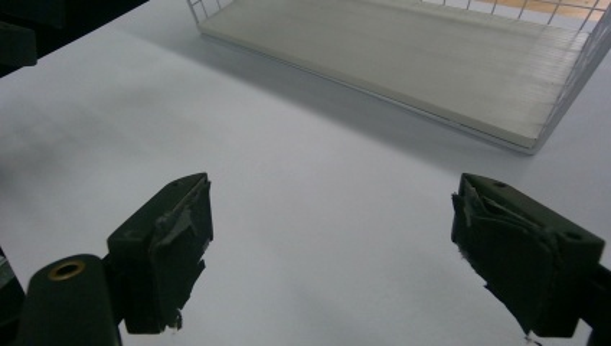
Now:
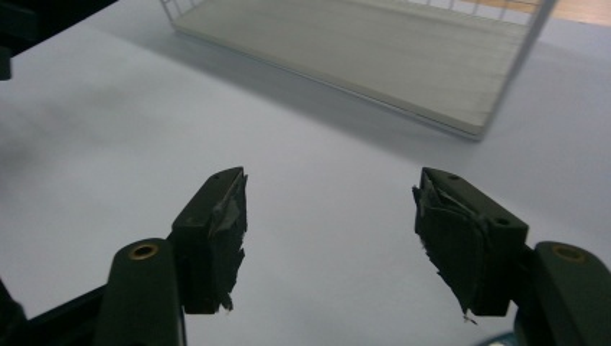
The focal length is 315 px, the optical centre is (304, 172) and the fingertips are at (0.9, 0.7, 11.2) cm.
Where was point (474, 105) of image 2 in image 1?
[527, 116]
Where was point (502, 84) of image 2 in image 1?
[558, 94]
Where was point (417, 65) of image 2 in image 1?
[459, 72]
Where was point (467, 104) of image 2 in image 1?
[518, 115]
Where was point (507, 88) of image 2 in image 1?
[567, 99]
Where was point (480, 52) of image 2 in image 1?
[530, 59]
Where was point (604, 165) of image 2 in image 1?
out of view
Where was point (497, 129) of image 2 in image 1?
[554, 142]
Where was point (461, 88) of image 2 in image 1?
[511, 98]
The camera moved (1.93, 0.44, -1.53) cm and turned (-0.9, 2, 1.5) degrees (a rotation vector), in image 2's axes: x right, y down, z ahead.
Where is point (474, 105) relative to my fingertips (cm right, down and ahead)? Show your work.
In image 1: (527, 116)
Lens distortion: small
Without the rotation = (527, 116) rotated by (0.9, -2, -1.5) degrees = (510, 107)
Shift in x = 510 - 474 = 36 px
Pixels from centre = 510 - 304 = 206 px
Depth = (focal length × move right - pixels from centre × move ahead) / shift = (315 × 1.93 - 206 × (-1.53)) / 36 = (607.95 - (-315.18)) / 36 = 923.13 / 36 = 25.6 cm
Right of the camera = (x - centre x) × depth / focal length = (474 - 304) × 25.6 / 315 = 13.8 cm
Down from the camera = (y - centre y) × depth / focal length = (105 - 172) × 25.6 / 315 = -5.4 cm
Offset = (right, down, depth) - fingertips = (13.8, -5.4, 25.6) - (0.9, 0.7, 11.2) = (12.9, -6.1, 14.4) cm
Between the fingers? no
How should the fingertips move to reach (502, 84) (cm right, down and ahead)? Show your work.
In image 1: (558, 94)
Lens distortion: small
Without the rotation = (558, 94) rotated by (0.9, -2, -1.5) degrees = (539, 85)
Shift in x = 539 - 502 = 37 px
Pixels from centre = 539 - 304 = 235 px
Depth = (focal length × move right - pixels from centre × move ahead) / shift = (315 × 1.93 - 235 × (-1.53)) / 37 = (607.95 - (-359.55)) / 37 = 967.5 / 37 = 26.1 cm
Right of the camera ≈ 16.5 cm
Down from the camera ≈ -7.4 cm
Offset = (right, down, depth) - fingertips = (16.5, -7.4, 26.1) - (0.9, 0.7, 11.2) = (15.6, -8.1, 14.9) cm
Between the fingers? no
